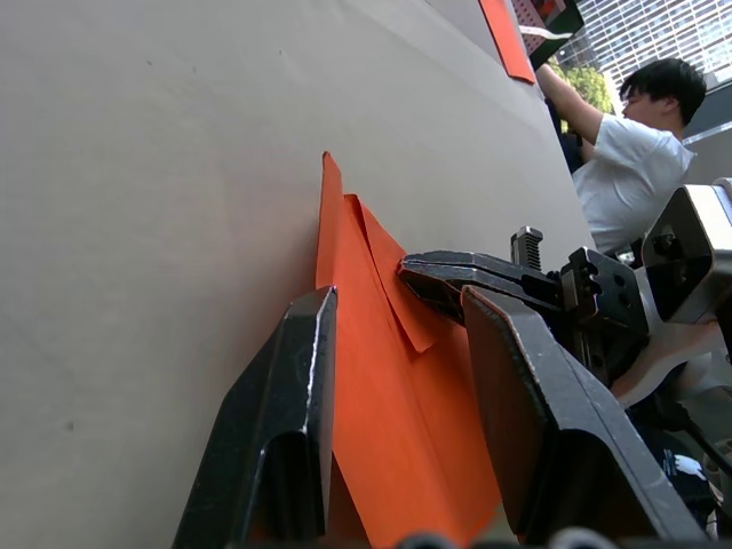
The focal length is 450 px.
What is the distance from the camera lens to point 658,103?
1.02m

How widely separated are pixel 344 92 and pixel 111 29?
10.7 cm

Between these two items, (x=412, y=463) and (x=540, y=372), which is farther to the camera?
(x=412, y=463)

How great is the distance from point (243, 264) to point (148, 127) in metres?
0.04

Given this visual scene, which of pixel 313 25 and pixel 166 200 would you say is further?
pixel 313 25

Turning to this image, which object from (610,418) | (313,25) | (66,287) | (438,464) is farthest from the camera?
(313,25)

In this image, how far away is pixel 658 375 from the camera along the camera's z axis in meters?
0.20

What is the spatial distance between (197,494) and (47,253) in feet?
0.22

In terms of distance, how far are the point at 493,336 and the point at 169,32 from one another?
133 mm

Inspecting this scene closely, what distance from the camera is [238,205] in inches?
5.39

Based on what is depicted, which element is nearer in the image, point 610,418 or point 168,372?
point 610,418

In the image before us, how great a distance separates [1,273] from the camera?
0.286 feet

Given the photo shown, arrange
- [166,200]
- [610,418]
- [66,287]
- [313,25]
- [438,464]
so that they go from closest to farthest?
[610,418] < [66,287] < [166,200] < [438,464] < [313,25]

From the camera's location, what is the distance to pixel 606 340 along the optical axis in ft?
0.63

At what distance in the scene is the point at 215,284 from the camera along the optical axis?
122 millimetres

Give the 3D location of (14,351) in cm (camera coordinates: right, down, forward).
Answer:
(-6.8, 1.5, 8.6)

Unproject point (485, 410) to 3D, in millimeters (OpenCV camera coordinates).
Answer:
(23, 26, 85)

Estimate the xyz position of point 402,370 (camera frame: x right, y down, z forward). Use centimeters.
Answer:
(1.3, 3.5, 16.4)

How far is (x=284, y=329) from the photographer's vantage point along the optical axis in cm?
7.6

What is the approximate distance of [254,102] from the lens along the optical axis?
0.16 m

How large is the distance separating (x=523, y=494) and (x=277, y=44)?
179 millimetres

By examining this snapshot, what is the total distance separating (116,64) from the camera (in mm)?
120

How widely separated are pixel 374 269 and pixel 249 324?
0.202 feet
